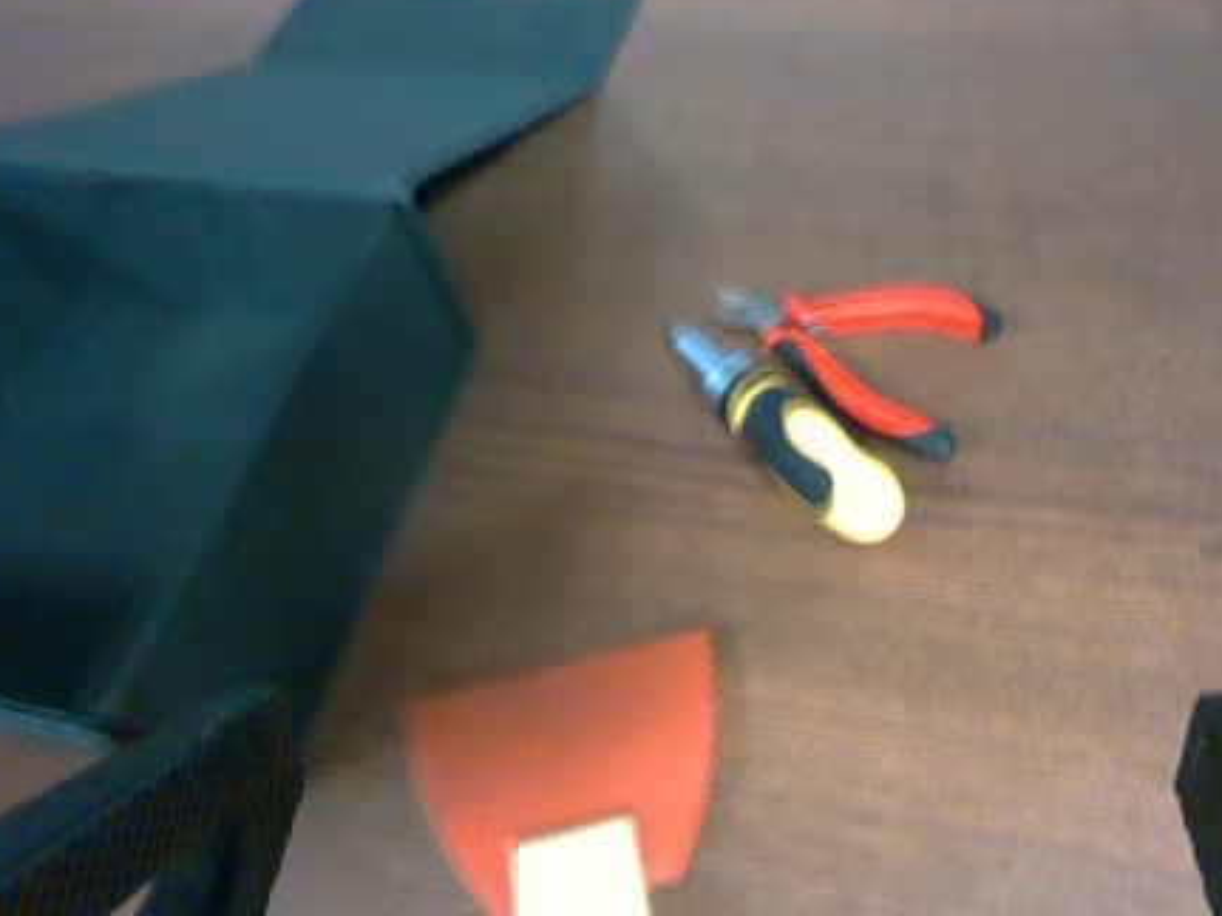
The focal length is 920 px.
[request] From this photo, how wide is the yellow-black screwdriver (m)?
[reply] 0.026 metres
